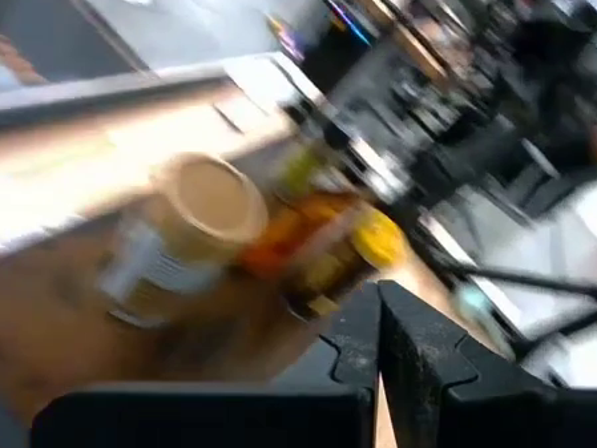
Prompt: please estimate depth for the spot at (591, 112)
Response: Close to 44.9 centimeters.

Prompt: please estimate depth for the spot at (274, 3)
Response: Close to 303.4 centimeters.

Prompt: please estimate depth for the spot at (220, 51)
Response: Close to 224.8 centimeters.

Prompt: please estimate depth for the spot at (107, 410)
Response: Close to 3.6 centimeters.

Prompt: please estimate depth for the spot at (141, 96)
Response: Close to 58.2 centimeters.

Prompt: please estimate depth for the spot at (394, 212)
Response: Close to 81.2 centimeters.

